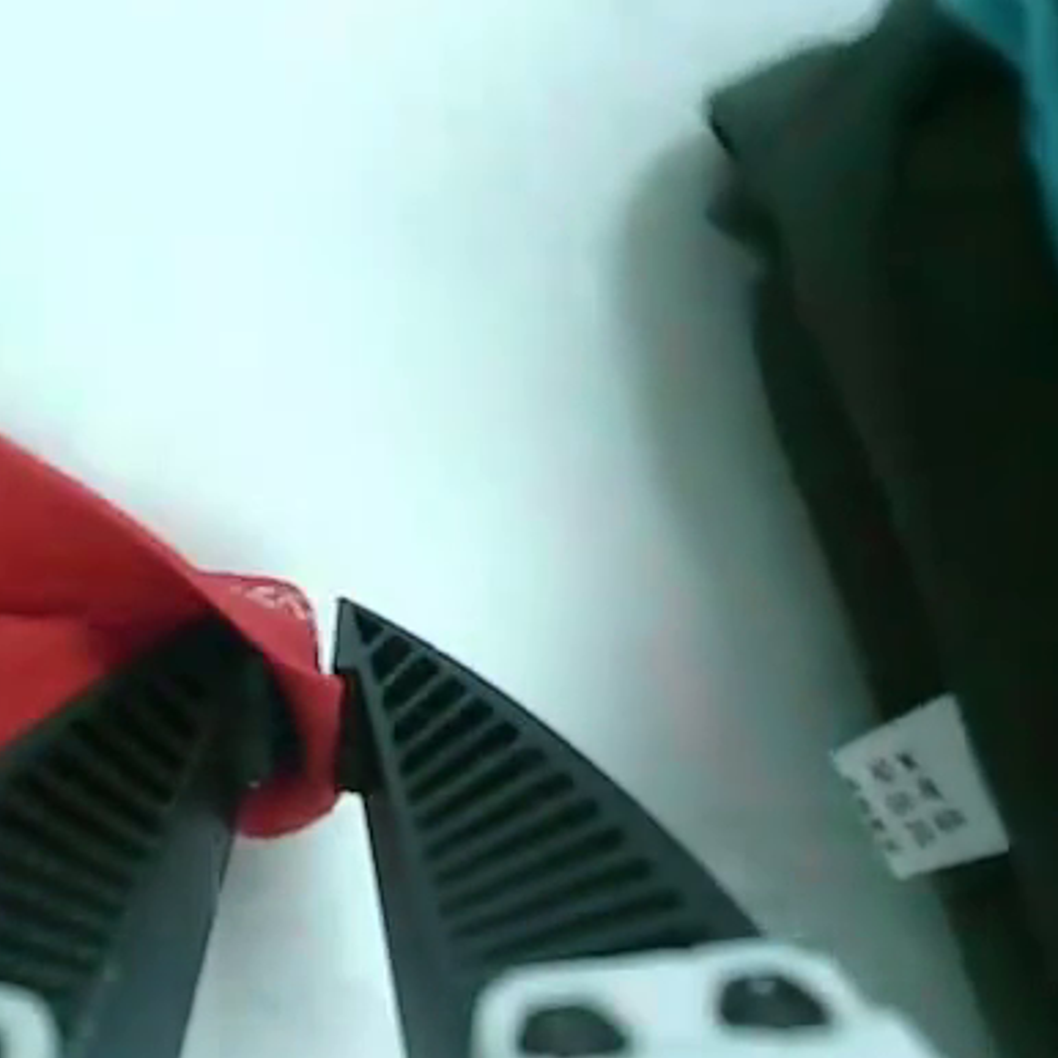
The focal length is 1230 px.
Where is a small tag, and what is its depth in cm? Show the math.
Position in the image: (914, 777)
Edges: (891, 723), (946, 863)
Size in the image = √((946 − 891)² + (863 − 723)²) = 150 px
Actual size ≈ 1.4 cm
Distance from the camera = focal length × actual size ÷ size in the image = 1230 × 1.4 ÷ 150 = 11.5 cm
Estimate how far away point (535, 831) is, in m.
0.095
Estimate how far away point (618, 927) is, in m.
0.085
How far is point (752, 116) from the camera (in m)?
0.127
